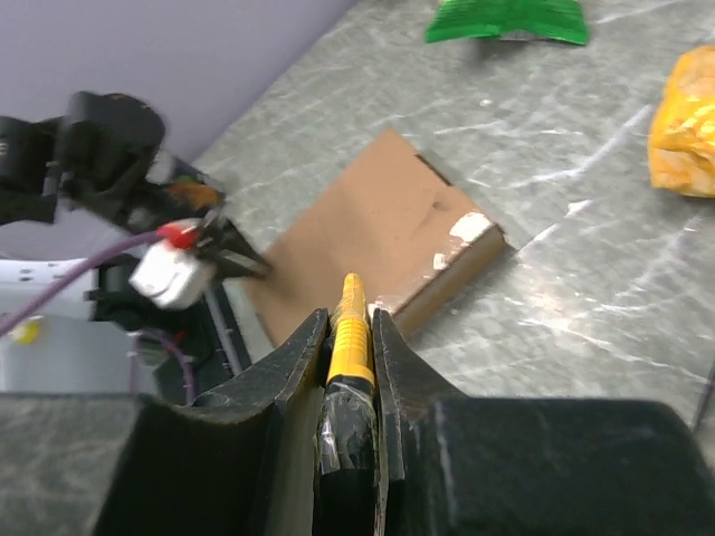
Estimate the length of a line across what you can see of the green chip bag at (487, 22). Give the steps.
Real span: about 16.5 cm
Edges: (432, 22), (584, 22)
Apparent span = 584 - 432 = 152 px
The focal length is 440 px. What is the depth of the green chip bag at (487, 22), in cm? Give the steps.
Depth = focal length * real span / apparent span = 440 * 16.5 / 152 = 47.8 cm
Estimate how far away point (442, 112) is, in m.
0.554
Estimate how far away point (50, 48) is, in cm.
59.3
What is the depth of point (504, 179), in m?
0.486
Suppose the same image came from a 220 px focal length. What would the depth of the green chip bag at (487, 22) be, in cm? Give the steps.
Depth = focal length * real span / apparent span = 220 * 16.5 / 152 = 23.9 cm
